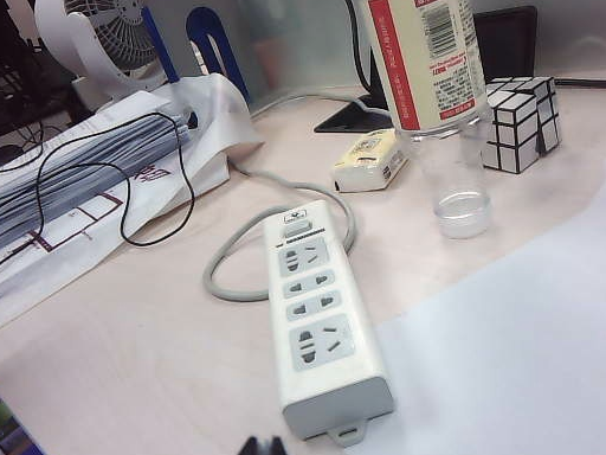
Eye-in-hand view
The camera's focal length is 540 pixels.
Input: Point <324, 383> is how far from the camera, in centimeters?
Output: It's 26.7 cm away.
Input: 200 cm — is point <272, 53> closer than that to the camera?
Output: yes
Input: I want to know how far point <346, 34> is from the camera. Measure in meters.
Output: Roughly 0.773 m from the viewpoint.
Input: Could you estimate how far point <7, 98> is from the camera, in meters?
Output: About 1.255 m from the camera.
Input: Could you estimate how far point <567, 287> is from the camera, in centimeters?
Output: 31.6 cm or so.
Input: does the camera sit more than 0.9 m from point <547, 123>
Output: no
